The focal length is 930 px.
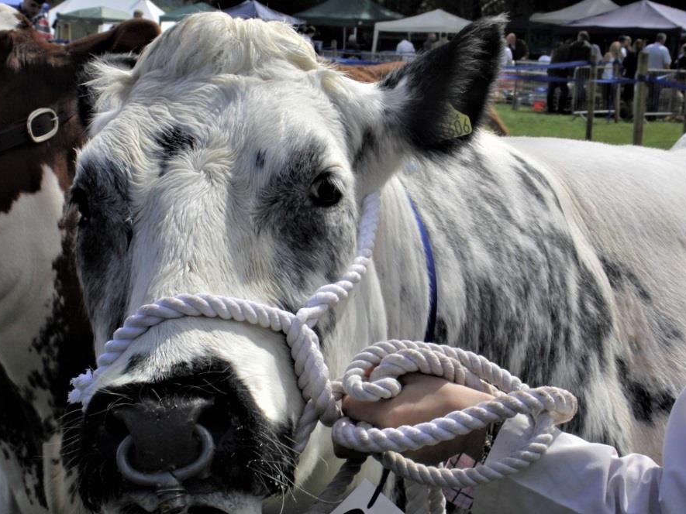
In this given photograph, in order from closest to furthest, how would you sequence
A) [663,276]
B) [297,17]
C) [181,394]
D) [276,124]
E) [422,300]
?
[181,394] → [276,124] → [422,300] → [663,276] → [297,17]

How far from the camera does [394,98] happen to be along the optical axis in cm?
222

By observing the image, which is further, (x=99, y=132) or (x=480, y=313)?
(x=480, y=313)

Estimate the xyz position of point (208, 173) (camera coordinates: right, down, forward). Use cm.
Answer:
(-26, -16, 180)

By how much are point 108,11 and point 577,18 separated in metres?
17.1

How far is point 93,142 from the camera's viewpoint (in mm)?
1973

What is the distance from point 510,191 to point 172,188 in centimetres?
125

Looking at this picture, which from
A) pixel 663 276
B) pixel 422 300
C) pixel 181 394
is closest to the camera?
pixel 181 394

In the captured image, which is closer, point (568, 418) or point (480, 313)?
point (568, 418)

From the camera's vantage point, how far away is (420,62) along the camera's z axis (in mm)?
2241

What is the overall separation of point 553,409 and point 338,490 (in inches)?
17.7

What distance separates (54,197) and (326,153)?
1685 mm

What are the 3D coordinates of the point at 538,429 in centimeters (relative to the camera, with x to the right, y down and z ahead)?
(31, 27, 147)

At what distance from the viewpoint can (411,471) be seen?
59.8 inches

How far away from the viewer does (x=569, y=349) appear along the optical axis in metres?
2.59

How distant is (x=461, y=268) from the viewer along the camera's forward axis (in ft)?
8.05

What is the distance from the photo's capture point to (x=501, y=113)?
871 inches

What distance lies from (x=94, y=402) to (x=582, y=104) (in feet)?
70.7

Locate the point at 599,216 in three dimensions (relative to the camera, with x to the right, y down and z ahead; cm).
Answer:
(81, -13, 295)

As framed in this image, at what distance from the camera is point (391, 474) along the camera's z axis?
7.29 ft

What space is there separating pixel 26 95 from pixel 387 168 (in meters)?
1.75

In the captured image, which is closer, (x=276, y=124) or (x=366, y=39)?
(x=276, y=124)

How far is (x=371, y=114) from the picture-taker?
84.8 inches
